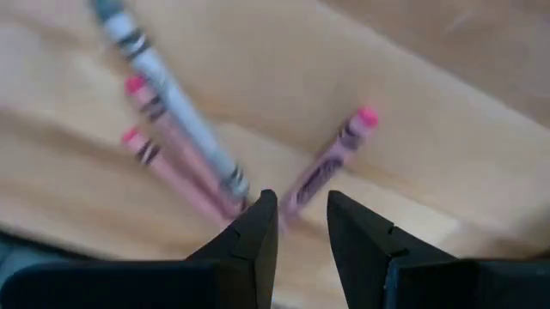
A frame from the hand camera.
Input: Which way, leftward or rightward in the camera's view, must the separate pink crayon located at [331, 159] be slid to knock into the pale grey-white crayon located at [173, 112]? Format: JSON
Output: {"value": "leftward"}
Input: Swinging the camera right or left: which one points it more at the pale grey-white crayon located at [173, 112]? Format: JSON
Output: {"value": "left"}
